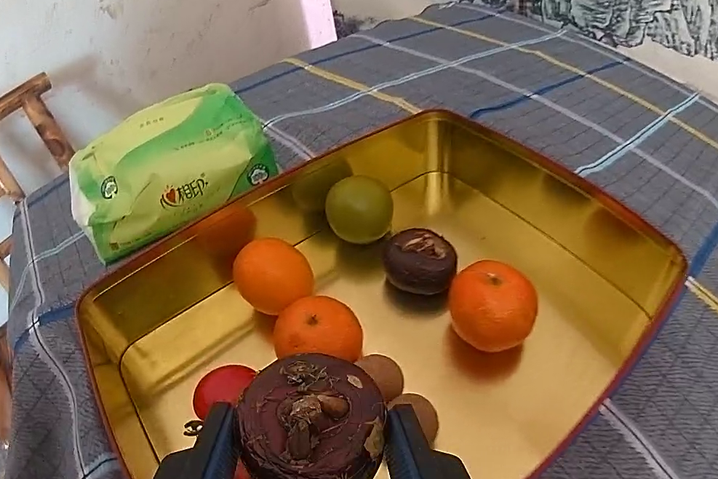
<question>Give your best guess for how wide the green fruit at column 358, row 206 is.</question>
<answer>1.4 inches.</answer>
<question>Need depth of the green fruit at column 358, row 206 from the camera.</question>
<answer>9.0 inches.</answer>
<question>will need to grip the dark brown round fruit at column 418, row 259, how wide is it</question>
<answer>1.4 inches.</answer>
